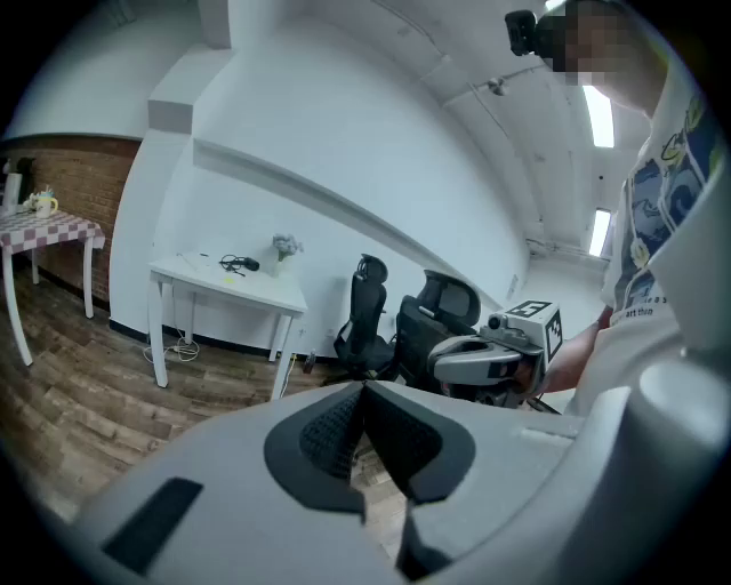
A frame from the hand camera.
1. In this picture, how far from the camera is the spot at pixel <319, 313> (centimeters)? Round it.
The spot at pixel <319, 313> is at a depth of 159 cm.
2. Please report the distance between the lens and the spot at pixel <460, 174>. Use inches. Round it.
From the viewpoint of this photo, the spot at pixel <460, 174> is 68 in away.
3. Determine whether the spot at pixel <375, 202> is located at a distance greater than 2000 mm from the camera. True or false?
False.
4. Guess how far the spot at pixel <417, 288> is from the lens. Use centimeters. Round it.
From the lens, the spot at pixel <417, 288> is about 205 cm away.
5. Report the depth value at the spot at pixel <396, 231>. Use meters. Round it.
The distance between the lens and the spot at pixel <396, 231> is 1.58 m.
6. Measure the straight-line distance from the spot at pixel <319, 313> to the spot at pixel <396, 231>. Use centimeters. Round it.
Measured point to point, the spot at pixel <319, 313> and the spot at pixel <396, 231> are 108 cm apart.
